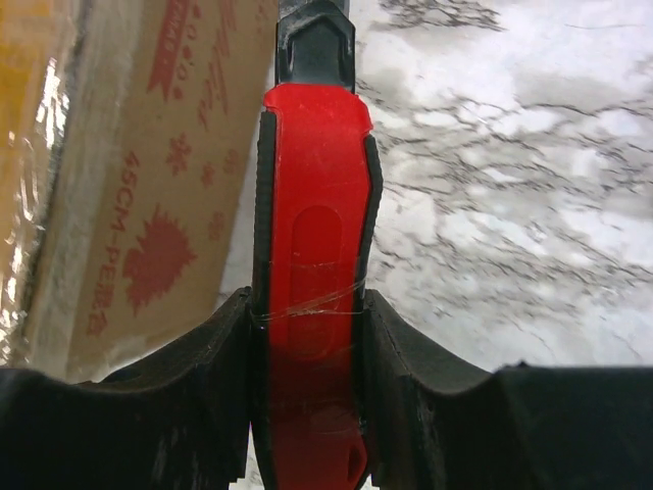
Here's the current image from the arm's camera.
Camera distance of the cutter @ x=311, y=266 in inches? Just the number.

4.1

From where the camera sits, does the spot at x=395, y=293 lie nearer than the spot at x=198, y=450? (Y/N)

N

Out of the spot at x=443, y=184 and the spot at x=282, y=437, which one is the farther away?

spot at x=443, y=184

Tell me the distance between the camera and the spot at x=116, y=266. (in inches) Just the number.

6.0

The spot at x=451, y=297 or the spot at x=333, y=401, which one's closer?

spot at x=333, y=401

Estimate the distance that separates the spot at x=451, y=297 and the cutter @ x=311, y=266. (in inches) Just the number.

5.8

